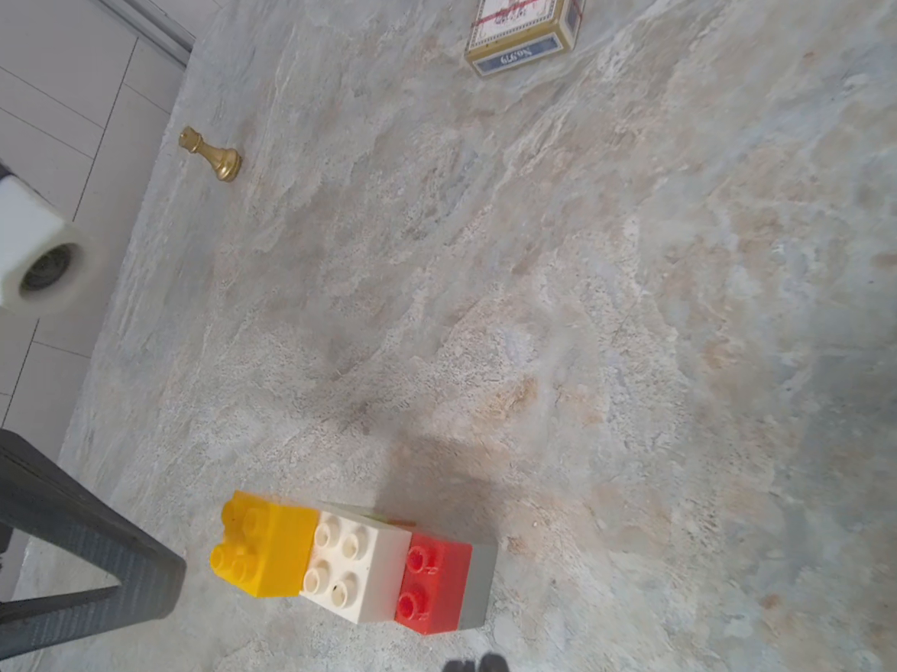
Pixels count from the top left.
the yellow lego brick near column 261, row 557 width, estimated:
36 millimetres
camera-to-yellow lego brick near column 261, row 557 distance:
200 millimetres
